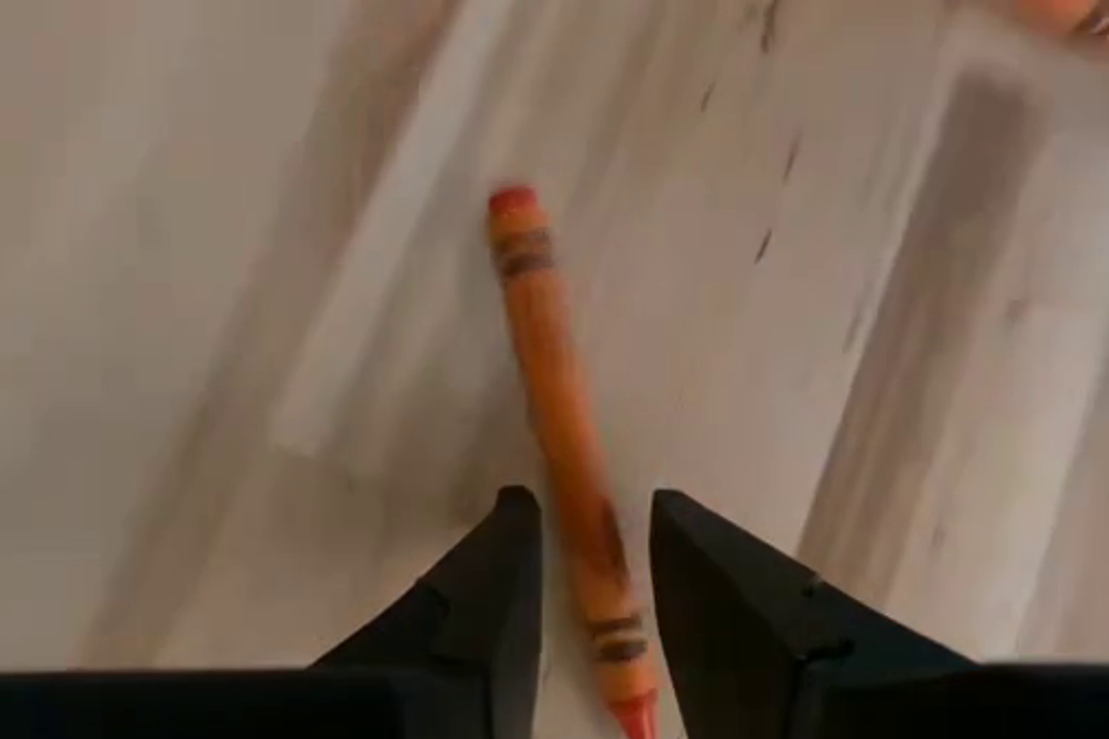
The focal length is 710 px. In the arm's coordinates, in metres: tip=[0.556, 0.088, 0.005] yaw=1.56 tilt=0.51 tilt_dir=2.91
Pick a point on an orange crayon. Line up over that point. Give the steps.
Orange crayon: pixel (567, 444)
Spot straight below the gripper: (608, 517)
Gap right in the image ≈ -0.007 m
Gap up in the image ≈ 0.011 m
Image right, in the arm's axes = (cos(yaw), sin(yaw)) = (cos(1.56), sin(1.56)) = (0.011, 1.000)
Image up, in the arm's axes = (-sin(yaw), cos(yaw)) = (-1.000, 0.011)
Move = gap right × image right + gap up × image up = -0.007 × (0.011, 1.000) + 0.011 × (-1.000, 0.011) = (-0.011, -0.007) m
Target = tip + move = (0.556, 0.088) + (-0.011, -0.007) = (0.545, 0.081) m
Length of the move = √((-0.011)² + (-0.007)²) = 0.013 m
Lined up before the move (within 0.02 m)? 0.013 < 0.02, so yes
